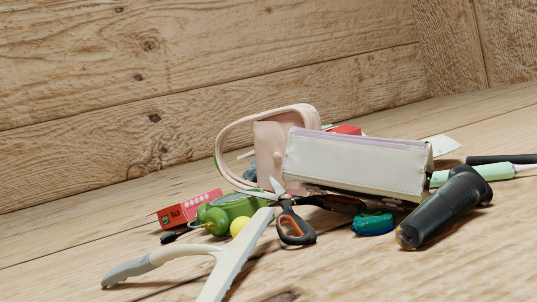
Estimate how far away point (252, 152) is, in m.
0.965
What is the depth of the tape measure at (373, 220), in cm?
51.4
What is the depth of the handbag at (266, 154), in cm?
79.2
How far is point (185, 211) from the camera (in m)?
0.787
